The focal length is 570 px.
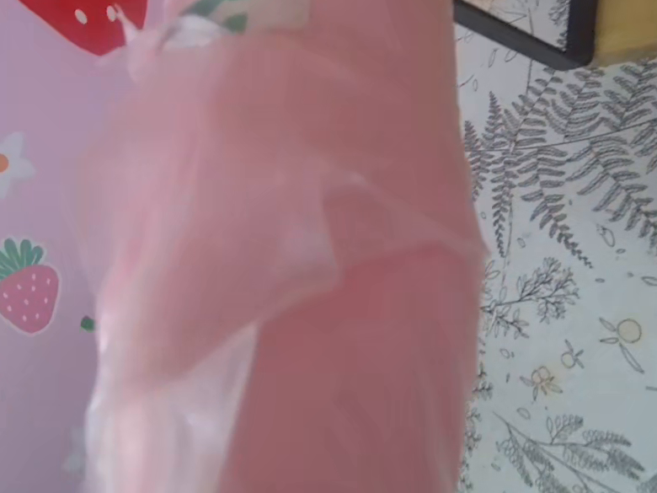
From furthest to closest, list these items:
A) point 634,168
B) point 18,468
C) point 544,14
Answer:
point 18,468 > point 544,14 > point 634,168

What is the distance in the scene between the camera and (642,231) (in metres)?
0.22

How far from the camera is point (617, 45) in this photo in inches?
8.78

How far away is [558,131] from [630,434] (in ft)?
0.38

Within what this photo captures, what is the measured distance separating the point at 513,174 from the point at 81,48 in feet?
1.64

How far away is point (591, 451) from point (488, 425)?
0.05m

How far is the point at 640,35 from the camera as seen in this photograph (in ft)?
0.71

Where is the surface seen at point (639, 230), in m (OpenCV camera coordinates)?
(0.116, -0.007, 0.222)

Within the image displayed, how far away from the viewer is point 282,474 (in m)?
0.07

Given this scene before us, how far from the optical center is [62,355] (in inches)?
24.32

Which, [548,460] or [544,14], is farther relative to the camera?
[544,14]

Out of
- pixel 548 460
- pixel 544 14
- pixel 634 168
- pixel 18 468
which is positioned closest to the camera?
pixel 634 168

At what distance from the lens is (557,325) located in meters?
0.25

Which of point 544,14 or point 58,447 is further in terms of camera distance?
point 58,447

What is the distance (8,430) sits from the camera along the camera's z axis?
0.60 metres

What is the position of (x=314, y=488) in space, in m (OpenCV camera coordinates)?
(-0.002, 0.025, 0.070)

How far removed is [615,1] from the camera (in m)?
0.22

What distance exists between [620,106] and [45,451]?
633 mm

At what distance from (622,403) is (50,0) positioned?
60.0 centimetres

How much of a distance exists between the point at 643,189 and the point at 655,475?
0.09 meters

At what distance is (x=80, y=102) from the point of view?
589 mm

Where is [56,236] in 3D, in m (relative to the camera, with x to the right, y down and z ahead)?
(-0.295, -0.012, 0.595)
